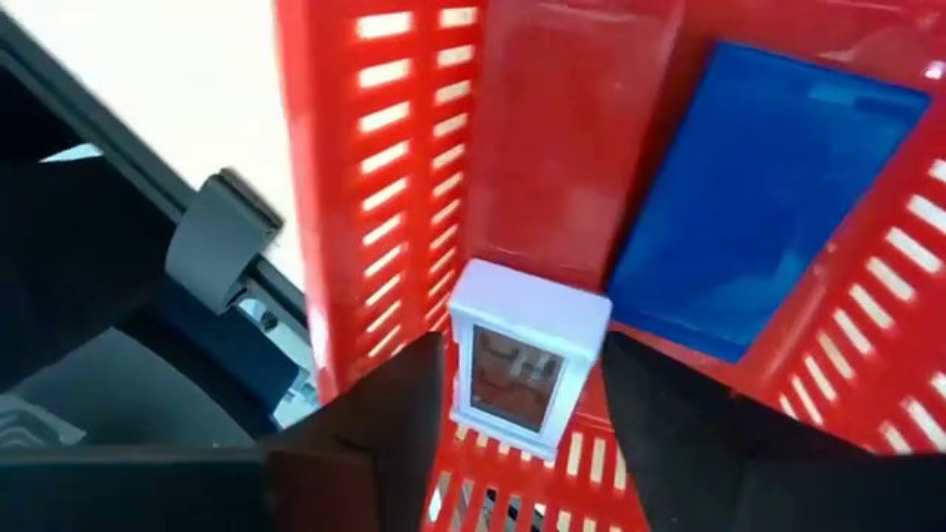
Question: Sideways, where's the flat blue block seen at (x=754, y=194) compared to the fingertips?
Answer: Seen from the wrist camera, the flat blue block seen at (x=754, y=194) is offset from the fingertips by 4.3 cm to the right.

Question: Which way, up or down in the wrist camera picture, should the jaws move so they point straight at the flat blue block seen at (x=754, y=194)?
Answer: To aim directly at the flat blue block seen at (x=754, y=194), the end effector must shift, in its own camera frame, up.

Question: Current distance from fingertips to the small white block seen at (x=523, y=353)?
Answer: The small white block seen at (x=523, y=353) sits 0.5 cm from the gripper's fingertips.

